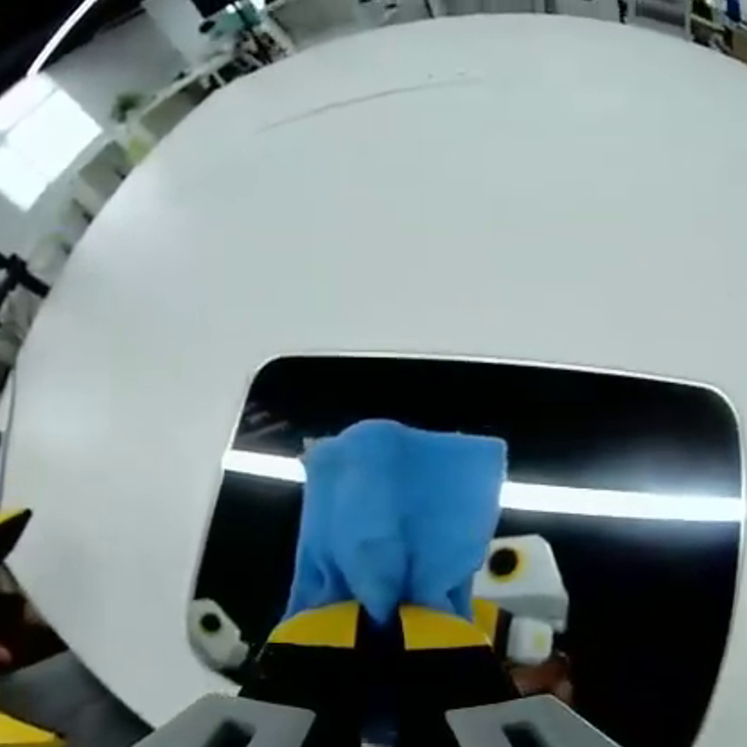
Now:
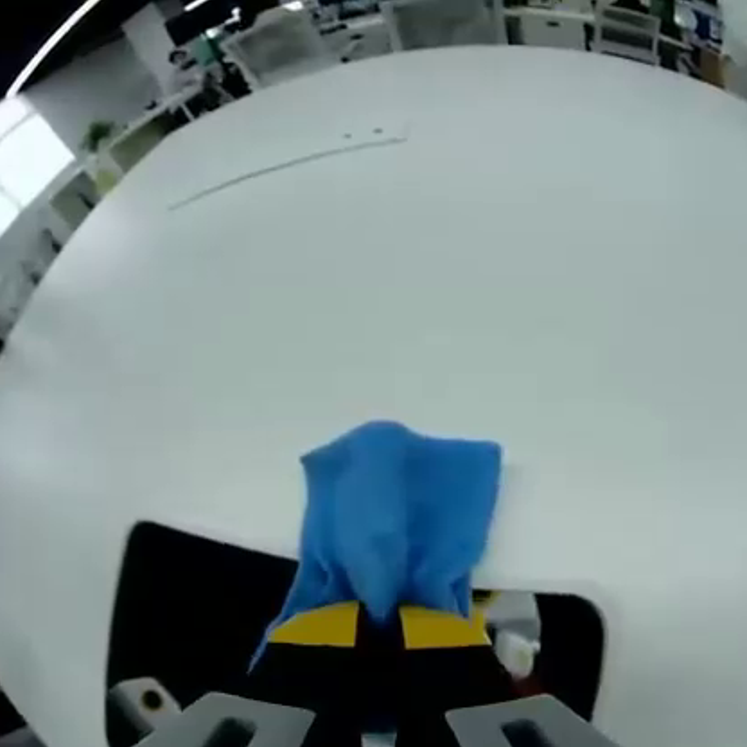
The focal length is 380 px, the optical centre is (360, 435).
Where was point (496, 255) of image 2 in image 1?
[572, 161]
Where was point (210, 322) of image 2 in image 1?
[315, 206]
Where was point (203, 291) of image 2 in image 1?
[299, 188]
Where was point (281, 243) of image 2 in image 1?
[374, 150]
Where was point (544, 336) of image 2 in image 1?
[623, 214]
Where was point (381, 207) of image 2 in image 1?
[464, 126]
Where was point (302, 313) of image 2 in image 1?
[413, 193]
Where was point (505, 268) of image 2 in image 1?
[582, 169]
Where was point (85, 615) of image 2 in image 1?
[165, 492]
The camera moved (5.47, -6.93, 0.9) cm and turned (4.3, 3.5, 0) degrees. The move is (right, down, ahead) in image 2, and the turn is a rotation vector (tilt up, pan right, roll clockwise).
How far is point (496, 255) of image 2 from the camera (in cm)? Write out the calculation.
Match in image 1: (572, 161)
Lens distortion: too large to triangulate
Depth ≈ 18.9 cm
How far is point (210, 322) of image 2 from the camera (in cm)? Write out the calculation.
Match in image 1: (315, 206)
Lens distortion: too large to triangulate
Depth ≈ 23.7 cm
